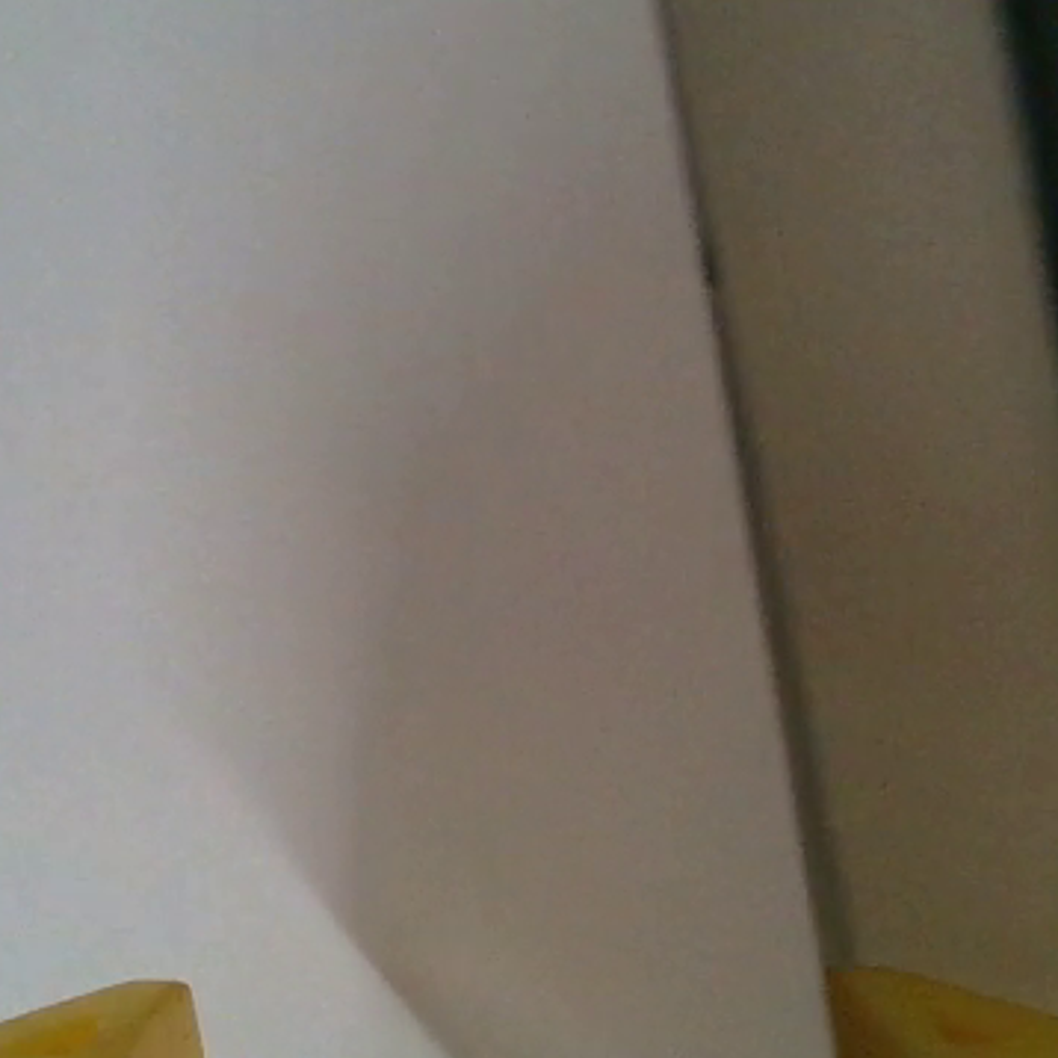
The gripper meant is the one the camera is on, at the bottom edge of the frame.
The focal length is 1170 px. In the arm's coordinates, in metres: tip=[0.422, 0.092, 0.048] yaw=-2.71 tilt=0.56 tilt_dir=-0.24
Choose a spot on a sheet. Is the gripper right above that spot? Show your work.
Sheet: pixel (125, 480)
Going straight down, the gripper lands at: (646, 887)
Offset right in the picture ≈ -0.067 m
Offset up in the picture ≈ 0.044 m
Picture right, in the arm's axes = (cos(yaw), sin(yaw)) = (cos(-2.71), sin(-2.71)) = (-0.908, -0.418)
Picture up, in the arm's axes = (-sin(yaw), cos(yaw)) = (0.418, -0.908)
Move = offset right * picture right + offset up * picture up = -0.067 * (-0.908, -0.418) + 0.044 * (0.418, -0.908) = (0.079, -0.012) m
New position = tip + move = (0.422, 0.092) + (0.079, -0.012) = (0.501, 0.080) m
Distance to move = sqrt(0.079^2 + (-0.012)^2) = 0.080 m
Lined up (within 0.02 m)? 0.080 >= 0.02, so no
